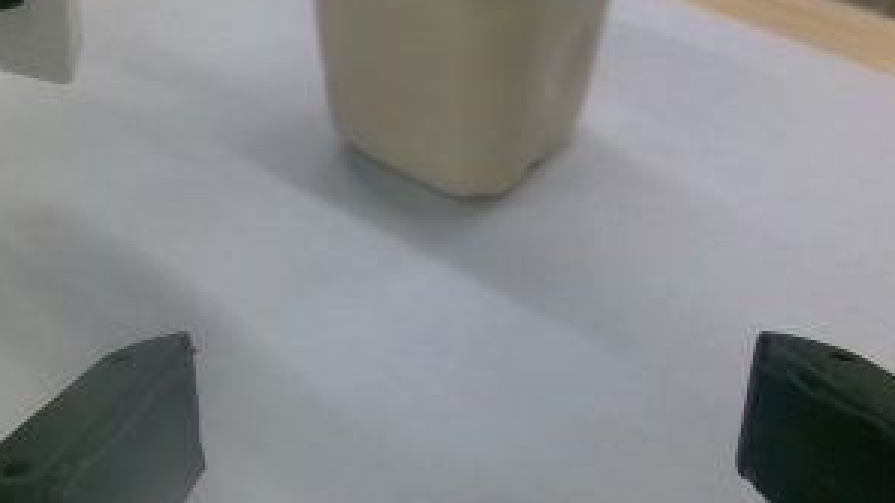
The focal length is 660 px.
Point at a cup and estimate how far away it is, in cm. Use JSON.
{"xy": [459, 64], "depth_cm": 19.0}
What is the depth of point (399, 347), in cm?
20.1
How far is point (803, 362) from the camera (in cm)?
8.3
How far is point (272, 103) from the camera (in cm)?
27.8
